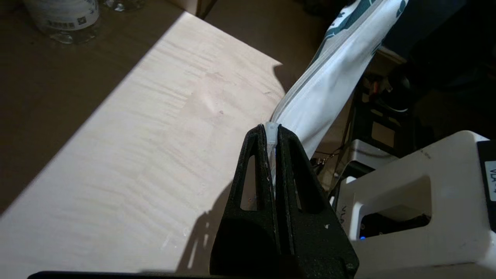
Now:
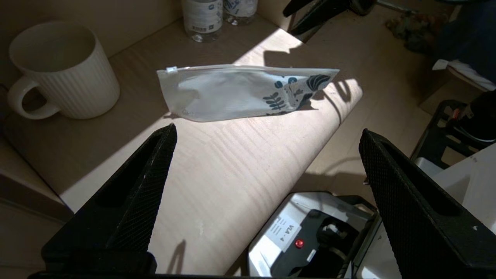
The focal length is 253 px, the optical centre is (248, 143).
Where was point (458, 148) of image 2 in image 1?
[382, 121]
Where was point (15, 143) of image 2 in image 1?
out of view
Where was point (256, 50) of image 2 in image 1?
[160, 47]
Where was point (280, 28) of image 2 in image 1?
[186, 11]
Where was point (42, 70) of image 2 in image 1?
out of view
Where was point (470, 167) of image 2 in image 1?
[425, 166]
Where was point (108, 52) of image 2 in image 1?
out of view
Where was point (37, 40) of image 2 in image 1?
out of view
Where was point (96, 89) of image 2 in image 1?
out of view
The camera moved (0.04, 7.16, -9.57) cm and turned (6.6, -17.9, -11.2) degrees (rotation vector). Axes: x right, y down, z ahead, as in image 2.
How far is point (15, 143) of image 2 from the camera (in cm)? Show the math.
Same point in image 1: out of view, so can't triangulate
Estimated depth ~ 32.5 cm
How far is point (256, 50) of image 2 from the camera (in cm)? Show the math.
Same point in image 1: (160, 47)
Lens distortion: small
With the camera's turn undone = (160, 47) rotated by (-6.6, 17.9, 11.2) degrees = (259, 76)
Parallax in y = 76 - 50 = 26 px
Pixels from centre = 76 - 143 = -67 px
Depth = (focal length * move down - pixels from centre * move ahead) / parallax = (253 * 7.16 - (-67) * (-9.57)) / 26 = (1811.48 - 641.19) / 26 = 1170.29 / 26 = 45.0 cm
